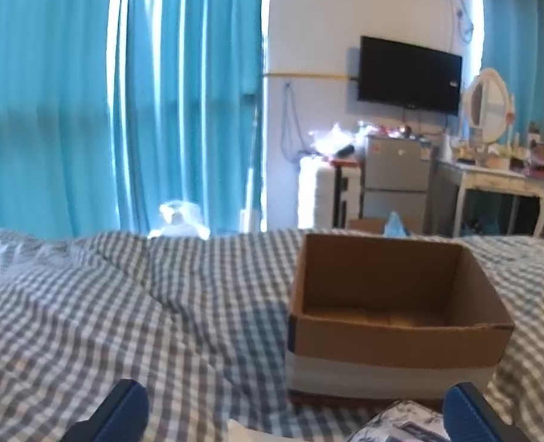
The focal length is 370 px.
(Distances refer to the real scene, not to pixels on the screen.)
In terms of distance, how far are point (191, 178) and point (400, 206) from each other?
1273 mm

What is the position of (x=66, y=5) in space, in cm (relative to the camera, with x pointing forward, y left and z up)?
(128.2, 92.7, 101.8)

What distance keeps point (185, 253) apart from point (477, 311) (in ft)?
1.53

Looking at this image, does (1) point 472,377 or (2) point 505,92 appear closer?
(1) point 472,377

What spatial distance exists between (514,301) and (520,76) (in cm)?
240.6

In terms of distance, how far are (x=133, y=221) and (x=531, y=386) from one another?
7.539 feet

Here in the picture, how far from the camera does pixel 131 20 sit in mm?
1965

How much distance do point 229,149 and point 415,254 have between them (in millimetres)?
1960

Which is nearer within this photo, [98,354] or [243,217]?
[98,354]

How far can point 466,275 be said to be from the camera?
0.42 metres

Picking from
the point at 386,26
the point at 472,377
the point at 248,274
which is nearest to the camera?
the point at 472,377

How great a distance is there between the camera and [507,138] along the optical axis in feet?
7.01

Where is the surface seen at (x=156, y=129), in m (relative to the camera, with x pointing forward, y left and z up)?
(2.192, 0.717, 0.587)

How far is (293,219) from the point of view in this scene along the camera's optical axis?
7.702 feet

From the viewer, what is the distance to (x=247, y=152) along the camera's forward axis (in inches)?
90.76

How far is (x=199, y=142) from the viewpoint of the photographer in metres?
2.25

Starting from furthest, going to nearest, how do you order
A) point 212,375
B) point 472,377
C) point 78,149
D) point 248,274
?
point 78,149
point 248,274
point 212,375
point 472,377

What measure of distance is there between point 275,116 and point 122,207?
1.10m

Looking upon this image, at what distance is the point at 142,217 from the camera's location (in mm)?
2299

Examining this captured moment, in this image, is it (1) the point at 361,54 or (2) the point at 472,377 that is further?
(1) the point at 361,54

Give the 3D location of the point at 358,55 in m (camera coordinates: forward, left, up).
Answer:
(2.075, -0.505, 1.033)

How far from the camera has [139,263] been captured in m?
0.59

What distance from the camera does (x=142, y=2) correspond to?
195.9 cm
